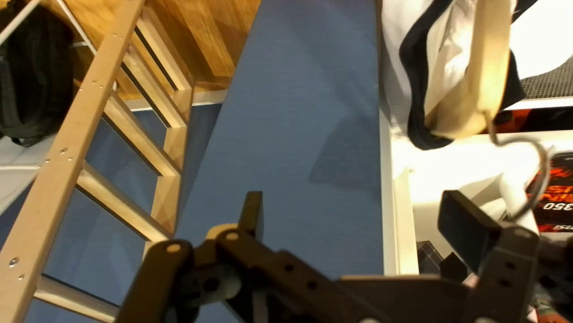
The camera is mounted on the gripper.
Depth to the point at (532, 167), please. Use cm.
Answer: 40.9 cm
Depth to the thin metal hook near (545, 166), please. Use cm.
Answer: 39.1 cm
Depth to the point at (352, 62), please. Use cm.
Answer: 26.2 cm
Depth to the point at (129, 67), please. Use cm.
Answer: 108.2 cm
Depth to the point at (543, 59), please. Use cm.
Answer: 33.2 cm
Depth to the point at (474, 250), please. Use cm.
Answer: 13.1 cm
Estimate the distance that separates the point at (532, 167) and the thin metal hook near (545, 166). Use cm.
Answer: 1.8 cm
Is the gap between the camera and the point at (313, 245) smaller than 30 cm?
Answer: Yes
